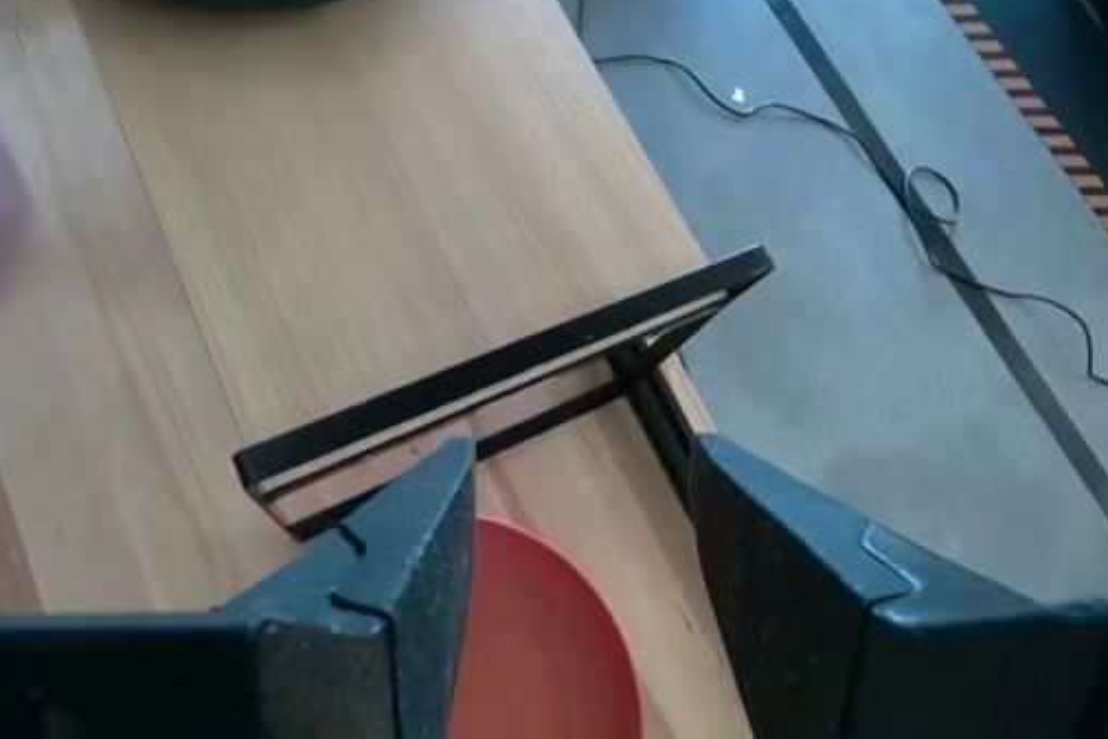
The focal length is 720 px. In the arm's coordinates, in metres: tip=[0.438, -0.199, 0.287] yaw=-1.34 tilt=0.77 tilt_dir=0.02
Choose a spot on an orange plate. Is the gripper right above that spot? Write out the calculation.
Orange plate: pixel (547, 683)
Where the gripper would land: (427, 587)
Gap right in the image ≈ 0.063 m
Gap up in the image ≈ -0.046 m
Image right, in the arm's axes = (cos(yaw), sin(yaw)) = (cos(-1.34), sin(-1.34)) = (0.229, -0.973)
Image up, in the arm's axes = (-sin(yaw), cos(yaw)) = (0.973, 0.229)
Move = gap right × image right + gap up × image up = 0.063 × (0.229, -0.973) + (-0.046) × (0.973, 0.229) = (-0.030, -0.072) m
Goal = tip + move = (0.438, -0.199) + (-0.030, -0.072) = (0.408, -0.271) m
Length of the move = √((-0.030)² + (-0.072)²) = 0.078 m
Lined up (within 0.02 m)? 0.078 ≥ 0.02, so no
